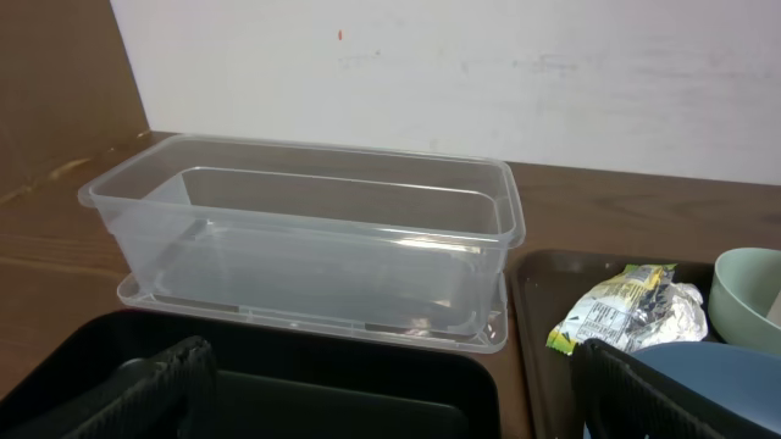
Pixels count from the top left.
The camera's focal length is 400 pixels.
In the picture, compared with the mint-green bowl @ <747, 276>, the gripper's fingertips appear lower.
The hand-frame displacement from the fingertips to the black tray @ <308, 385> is 6 centimetres left, 15 centimetres down and 13 centimetres forward.
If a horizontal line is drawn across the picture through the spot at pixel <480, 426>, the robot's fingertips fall above it.
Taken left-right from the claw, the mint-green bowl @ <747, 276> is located 31 centimetres right.
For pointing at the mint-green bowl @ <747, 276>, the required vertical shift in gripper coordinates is down.
